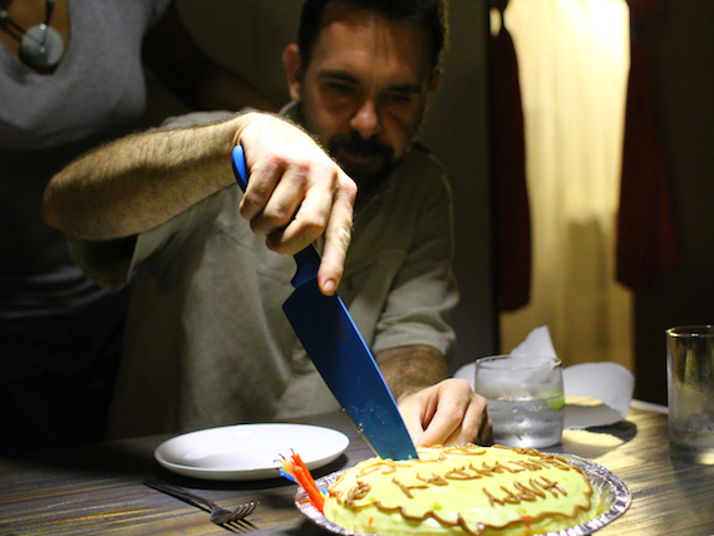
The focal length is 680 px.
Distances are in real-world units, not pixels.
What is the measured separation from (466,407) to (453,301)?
71cm

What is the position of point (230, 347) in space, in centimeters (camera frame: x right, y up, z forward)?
(-29, -18, 159)

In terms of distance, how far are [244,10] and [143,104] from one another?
1.13 feet

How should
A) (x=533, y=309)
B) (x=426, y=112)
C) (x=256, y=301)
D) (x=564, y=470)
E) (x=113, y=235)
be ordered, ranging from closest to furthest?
1. (x=564, y=470)
2. (x=113, y=235)
3. (x=256, y=301)
4. (x=426, y=112)
5. (x=533, y=309)

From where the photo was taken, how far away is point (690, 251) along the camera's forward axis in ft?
8.88

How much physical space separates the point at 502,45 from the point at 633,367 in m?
1.62

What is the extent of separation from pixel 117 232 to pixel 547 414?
86 cm

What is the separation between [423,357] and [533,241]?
1453 millimetres

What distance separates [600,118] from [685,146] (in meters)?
0.39

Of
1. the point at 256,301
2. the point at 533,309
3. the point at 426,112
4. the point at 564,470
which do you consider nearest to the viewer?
the point at 564,470

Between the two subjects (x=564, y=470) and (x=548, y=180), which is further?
(x=548, y=180)

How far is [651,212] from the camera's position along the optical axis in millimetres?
2793

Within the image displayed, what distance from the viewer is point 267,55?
1731 millimetres

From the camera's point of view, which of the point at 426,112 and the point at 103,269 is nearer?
the point at 103,269

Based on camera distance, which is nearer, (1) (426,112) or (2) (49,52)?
(2) (49,52)

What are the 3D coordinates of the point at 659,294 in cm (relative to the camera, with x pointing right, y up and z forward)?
(127, -11, 287)

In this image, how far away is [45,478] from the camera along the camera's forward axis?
0.91 m

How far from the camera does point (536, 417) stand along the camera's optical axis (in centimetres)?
94

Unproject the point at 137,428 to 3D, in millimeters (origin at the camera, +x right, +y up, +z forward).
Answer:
(-541, -396, 1692)

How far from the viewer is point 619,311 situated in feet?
9.89

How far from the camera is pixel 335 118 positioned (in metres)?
1.63

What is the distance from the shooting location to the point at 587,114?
114 inches

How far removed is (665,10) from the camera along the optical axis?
2.72 metres
